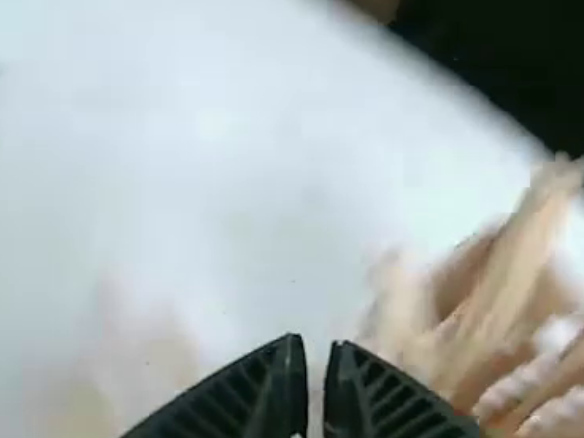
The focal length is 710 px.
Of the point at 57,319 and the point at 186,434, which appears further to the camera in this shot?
the point at 57,319

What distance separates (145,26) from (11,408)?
25.5 cm

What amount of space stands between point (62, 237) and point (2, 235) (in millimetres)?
28

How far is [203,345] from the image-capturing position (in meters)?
0.35

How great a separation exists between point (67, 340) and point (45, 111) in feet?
0.46

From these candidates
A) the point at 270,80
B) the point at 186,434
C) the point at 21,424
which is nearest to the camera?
the point at 186,434

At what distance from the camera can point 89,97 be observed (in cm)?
42.7

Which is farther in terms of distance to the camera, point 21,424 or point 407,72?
point 407,72

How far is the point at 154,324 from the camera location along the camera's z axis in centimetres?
35.5

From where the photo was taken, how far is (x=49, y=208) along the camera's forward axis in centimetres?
38.0

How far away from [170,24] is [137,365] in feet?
0.77

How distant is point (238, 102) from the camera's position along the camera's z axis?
44.7 centimetres

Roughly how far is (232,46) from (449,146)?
0.16 metres

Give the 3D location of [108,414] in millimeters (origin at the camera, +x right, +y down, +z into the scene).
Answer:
(-82, 88, 327)

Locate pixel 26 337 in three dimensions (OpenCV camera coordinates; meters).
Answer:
(-0.122, 0.055, 0.340)

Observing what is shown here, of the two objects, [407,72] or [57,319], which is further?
[407,72]

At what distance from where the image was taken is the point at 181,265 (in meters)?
0.38

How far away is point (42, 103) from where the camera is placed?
1.371 ft

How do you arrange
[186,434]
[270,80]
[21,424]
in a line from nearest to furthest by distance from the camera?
[186,434] < [21,424] < [270,80]

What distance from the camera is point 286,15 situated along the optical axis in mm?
499

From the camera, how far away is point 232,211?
0.40 meters

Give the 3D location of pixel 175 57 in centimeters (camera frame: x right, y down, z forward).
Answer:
(-7.3, -10.1, 45.8)

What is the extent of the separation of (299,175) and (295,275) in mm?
68
